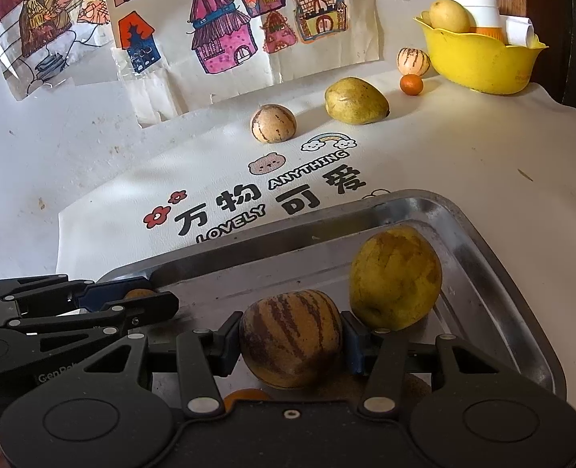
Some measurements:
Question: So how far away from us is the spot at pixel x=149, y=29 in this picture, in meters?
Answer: 0.268

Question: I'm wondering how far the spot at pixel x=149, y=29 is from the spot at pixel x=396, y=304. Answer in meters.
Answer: 0.377

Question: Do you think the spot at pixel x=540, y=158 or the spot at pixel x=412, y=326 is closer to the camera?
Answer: spot at pixel x=412, y=326

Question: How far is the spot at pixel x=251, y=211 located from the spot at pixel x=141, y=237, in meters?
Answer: 0.115

